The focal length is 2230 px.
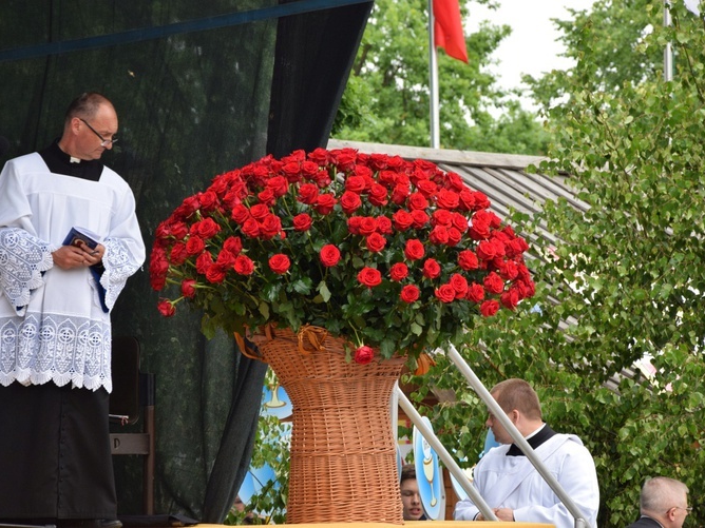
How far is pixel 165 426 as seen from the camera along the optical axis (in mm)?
8861

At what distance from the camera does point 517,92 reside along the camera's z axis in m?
46.6

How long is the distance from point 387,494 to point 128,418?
116cm

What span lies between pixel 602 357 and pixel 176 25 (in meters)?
4.41

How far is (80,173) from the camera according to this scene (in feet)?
25.1

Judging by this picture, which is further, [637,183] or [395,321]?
[637,183]

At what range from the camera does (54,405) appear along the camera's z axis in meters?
7.20

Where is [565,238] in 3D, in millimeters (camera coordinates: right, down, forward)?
(1239, -148, 13006)

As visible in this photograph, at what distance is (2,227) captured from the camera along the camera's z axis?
7.32m

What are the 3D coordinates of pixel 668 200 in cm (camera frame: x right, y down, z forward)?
(175, -35, 1236)

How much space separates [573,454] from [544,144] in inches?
1382

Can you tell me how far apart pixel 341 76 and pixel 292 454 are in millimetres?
2100

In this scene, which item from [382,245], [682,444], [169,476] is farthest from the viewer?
[682,444]

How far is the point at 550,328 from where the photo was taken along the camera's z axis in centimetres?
1313

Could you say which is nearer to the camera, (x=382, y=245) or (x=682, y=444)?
(x=382, y=245)

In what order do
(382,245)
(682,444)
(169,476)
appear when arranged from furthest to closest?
(682,444)
(169,476)
(382,245)

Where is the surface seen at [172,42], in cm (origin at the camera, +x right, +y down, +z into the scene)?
(-75, -92, 926)

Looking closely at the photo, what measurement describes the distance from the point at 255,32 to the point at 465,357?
4069 mm

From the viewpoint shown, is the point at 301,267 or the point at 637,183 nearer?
the point at 301,267

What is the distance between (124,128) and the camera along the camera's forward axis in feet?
29.8

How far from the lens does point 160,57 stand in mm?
9240

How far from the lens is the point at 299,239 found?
22.8 ft

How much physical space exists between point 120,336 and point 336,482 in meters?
1.38
